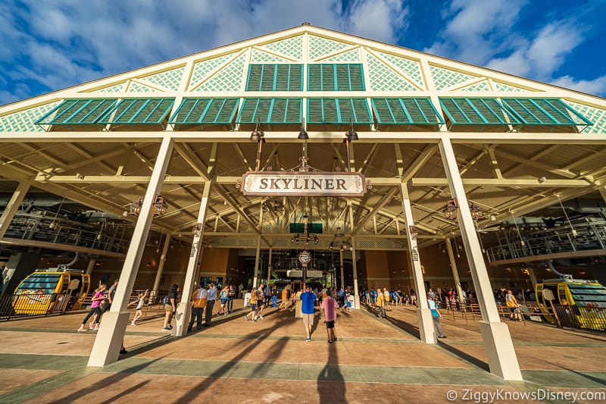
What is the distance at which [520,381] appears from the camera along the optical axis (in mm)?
3664

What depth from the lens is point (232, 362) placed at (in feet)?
13.6

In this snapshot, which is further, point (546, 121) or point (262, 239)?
point (262, 239)

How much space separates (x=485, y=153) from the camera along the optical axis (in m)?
8.07

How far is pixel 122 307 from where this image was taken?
14.8ft

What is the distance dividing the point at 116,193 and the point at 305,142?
12.4 metres

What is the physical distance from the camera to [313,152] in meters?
10.9

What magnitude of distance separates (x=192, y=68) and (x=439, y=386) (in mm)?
10275

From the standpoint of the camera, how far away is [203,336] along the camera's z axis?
246 inches

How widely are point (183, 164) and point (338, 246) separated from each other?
1243 cm

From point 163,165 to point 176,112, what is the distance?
1.72 m

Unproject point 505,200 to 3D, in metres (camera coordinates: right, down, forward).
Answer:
(11.20, -0.08, 11.66)

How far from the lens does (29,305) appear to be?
945cm

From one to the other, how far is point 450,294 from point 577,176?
11776mm

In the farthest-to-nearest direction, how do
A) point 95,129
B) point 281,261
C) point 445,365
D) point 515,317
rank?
point 281,261, point 515,317, point 95,129, point 445,365

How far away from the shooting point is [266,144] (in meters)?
9.76

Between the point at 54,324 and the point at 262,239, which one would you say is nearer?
the point at 54,324

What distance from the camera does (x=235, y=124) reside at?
19.9 ft

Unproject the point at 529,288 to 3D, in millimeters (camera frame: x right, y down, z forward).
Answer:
(18329, 6976, 17031)

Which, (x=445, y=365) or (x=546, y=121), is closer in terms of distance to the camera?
(x=445, y=365)

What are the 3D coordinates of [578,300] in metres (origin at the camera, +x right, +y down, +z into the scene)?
(12.34, 4.41, 9.45)

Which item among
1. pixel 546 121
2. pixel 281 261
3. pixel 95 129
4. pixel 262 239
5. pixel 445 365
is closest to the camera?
pixel 445 365

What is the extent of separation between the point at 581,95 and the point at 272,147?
10327 millimetres
